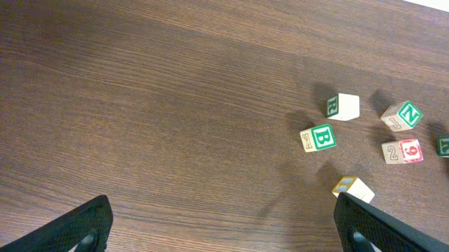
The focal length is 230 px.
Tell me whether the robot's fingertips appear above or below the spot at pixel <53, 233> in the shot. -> In the shot, the robot's fingertips are above the spot at pixel <53, 233>.
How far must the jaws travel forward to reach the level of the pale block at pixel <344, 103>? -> That'd be 219 millimetres.
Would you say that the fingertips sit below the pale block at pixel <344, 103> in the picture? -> Yes.
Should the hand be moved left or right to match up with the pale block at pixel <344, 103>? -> Right!
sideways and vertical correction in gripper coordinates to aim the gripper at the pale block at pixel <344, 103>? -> It's 161 millimetres right and 35 millimetres down.
